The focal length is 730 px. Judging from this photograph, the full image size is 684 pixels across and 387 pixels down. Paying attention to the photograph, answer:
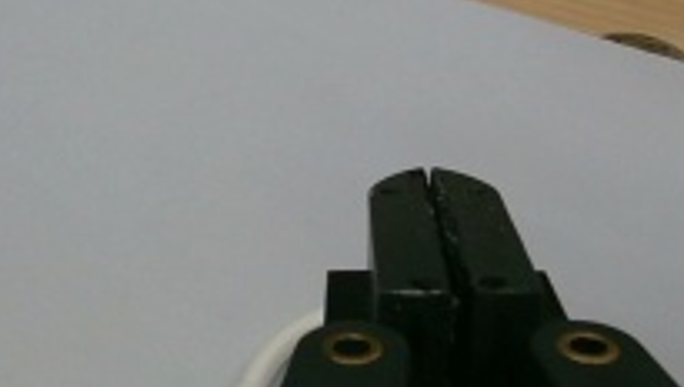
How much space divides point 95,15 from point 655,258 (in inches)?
9.26

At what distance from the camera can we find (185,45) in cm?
28.7

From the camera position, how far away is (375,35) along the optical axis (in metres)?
0.29

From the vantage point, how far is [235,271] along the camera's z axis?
0.704 ft

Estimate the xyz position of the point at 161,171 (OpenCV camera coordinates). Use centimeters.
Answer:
(-6.0, -0.7, 24.3)

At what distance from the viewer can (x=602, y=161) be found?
0.24m

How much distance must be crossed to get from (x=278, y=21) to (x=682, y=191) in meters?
0.17

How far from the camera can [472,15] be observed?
292 mm

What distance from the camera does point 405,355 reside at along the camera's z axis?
0.07 meters

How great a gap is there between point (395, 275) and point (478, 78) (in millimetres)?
196

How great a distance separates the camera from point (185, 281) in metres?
0.21

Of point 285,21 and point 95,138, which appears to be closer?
point 95,138

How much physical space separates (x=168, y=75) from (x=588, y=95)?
0.510ft

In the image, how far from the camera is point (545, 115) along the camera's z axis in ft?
0.82

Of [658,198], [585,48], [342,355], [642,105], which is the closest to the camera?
[342,355]

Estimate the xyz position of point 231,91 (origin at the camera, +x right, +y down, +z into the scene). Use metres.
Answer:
(-0.040, -0.037, 0.267)

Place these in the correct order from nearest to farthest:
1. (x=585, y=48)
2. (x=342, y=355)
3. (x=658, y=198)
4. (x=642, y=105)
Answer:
1. (x=342, y=355)
2. (x=658, y=198)
3. (x=642, y=105)
4. (x=585, y=48)

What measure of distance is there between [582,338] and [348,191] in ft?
0.54

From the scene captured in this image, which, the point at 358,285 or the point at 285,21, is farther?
the point at 285,21

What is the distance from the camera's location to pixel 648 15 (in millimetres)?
318

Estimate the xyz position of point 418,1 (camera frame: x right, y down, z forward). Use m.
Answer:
(0.032, -0.080, 0.299)

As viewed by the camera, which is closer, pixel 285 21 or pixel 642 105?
pixel 642 105

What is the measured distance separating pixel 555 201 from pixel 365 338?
0.17 m
